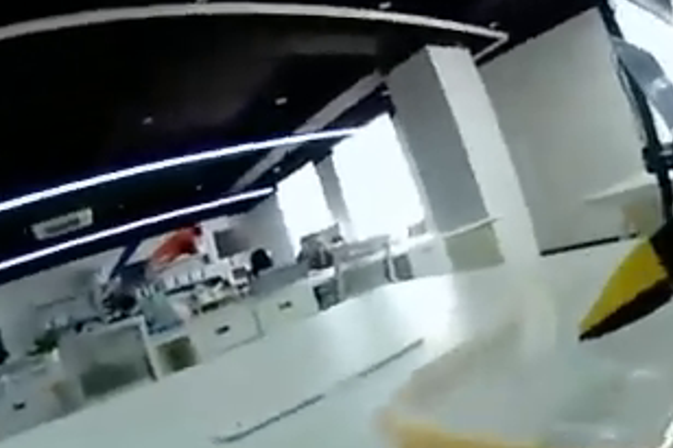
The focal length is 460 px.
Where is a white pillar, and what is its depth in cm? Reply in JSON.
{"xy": [462, 164], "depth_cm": 460.4}
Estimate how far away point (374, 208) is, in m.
5.949
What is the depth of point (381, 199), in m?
5.869
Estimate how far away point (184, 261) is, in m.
5.937
